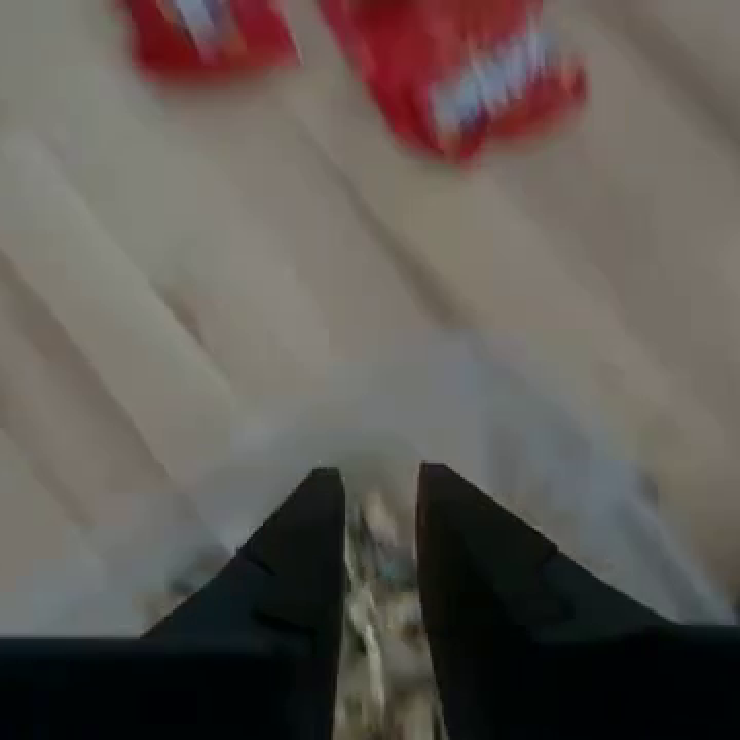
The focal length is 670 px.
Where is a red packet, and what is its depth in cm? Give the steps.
Position in the image: (467, 72)
Opposite edges: (364, 81), (584, 81)
Span in pixels = 584 - 364 = 220 px
True span: about 8.9 cm
Depth = focal length * true span / span in pixels = 670 * 8.9 / 220 = 27.1 cm
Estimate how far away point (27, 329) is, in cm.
29.5
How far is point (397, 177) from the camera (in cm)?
28.1
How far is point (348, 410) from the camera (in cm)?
28.3
